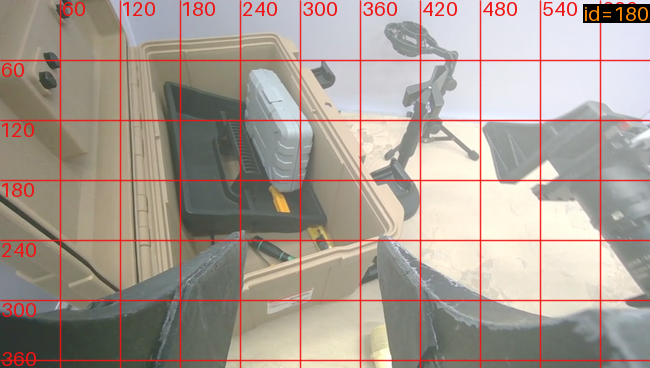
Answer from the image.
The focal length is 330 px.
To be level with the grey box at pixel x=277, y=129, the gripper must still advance 11 in.
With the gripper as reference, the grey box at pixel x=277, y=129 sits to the left.
